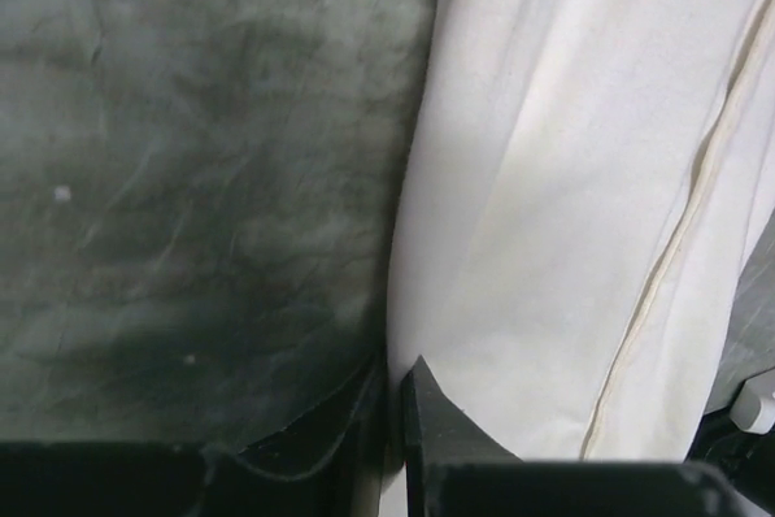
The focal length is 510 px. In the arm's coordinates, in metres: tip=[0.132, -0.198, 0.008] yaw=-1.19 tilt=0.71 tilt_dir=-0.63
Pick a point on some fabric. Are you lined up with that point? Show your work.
Fabric: pixel (613, 135)
Going straight down, the gripper lands at: (385, 354)
Error right in the image ≈ 0.077 m
Error up in the image ≈ 0.056 m
Image right, in the arm's axes = (cos(yaw), sin(yaw)) = (cos(-1.19), sin(-1.19)) = (0.372, -0.928)
Image up, in the arm's axes = (-sin(yaw), cos(yaw)) = (0.928, 0.372)
Move = error right × image right + error up × image up = 0.077 × (0.372, -0.928) + 0.056 × (0.928, 0.372) = (0.081, -0.051) m
Target = tip + move = (0.132, -0.198) + (0.081, -0.051) = (0.213, -0.249) m
Length of the move = √(0.081² + (-0.051)²) = 0.096 m
Lined up (within 0.02 m)? 0.096 ≥ 0.02, so no
